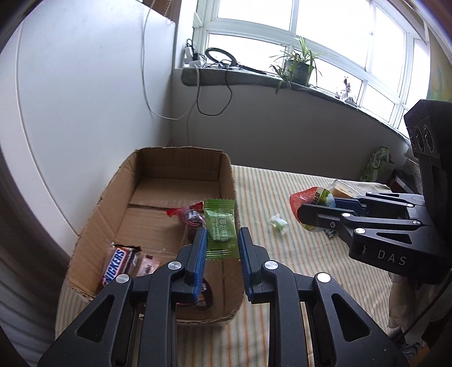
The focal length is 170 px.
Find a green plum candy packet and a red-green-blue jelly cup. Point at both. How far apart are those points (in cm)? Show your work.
Green plum candy packet: at (220, 226), depth ~ 12.4 cm
Red-green-blue jelly cup: at (313, 199), depth ~ 14.3 cm
Offset across the image ~ 8.7 cm
Depth offset = 14.3 - 12.4 = 1.9 cm
Straight-line distance = sqrt(offset across the image**2 + depth offset**2) = sqrt(8.7**2 + 1.9**2) = 8.9 cm
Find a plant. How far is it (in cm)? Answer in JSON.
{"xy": [299, 65], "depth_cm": 53.8}
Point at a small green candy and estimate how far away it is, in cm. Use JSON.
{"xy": [278, 223], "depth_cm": 26.0}
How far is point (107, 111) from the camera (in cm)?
24.5
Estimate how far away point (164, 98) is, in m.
0.552
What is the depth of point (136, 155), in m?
0.279
